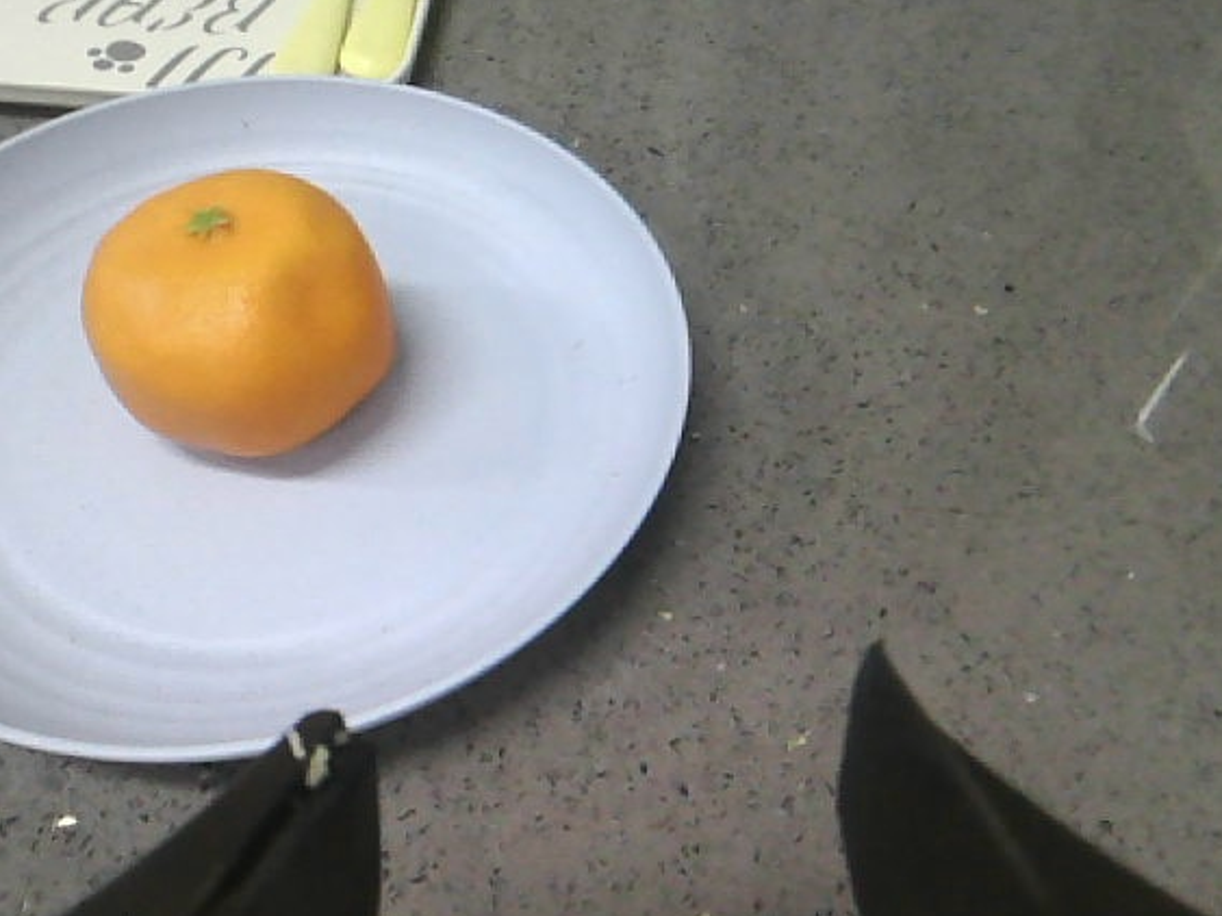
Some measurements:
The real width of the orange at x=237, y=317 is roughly 7.0 centimetres.
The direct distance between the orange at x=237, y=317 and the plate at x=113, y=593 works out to 7.7 centimetres.
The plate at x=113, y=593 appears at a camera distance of 26.6 centimetres.
